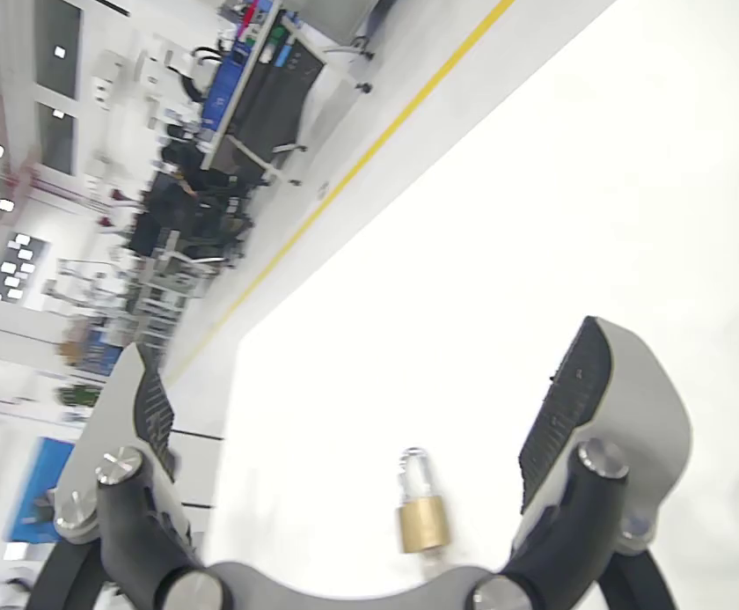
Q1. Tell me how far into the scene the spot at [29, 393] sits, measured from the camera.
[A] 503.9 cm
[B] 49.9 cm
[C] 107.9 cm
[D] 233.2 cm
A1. [A]

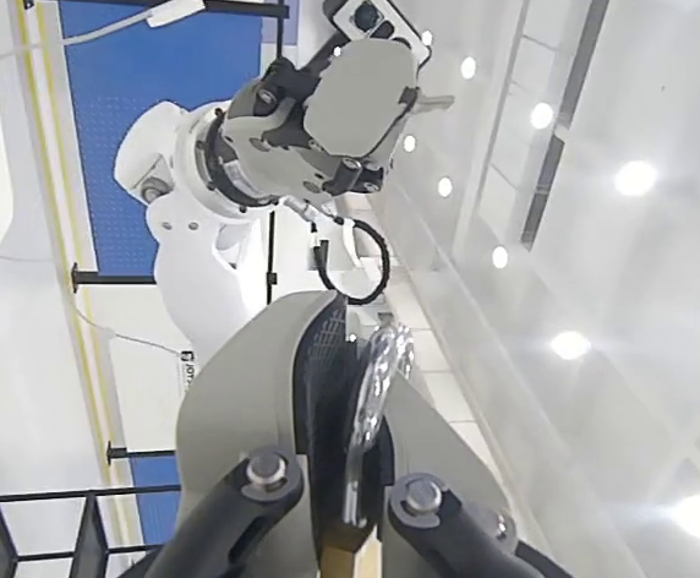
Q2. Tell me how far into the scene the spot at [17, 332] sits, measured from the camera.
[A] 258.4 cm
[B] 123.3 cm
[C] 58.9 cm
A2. [A]

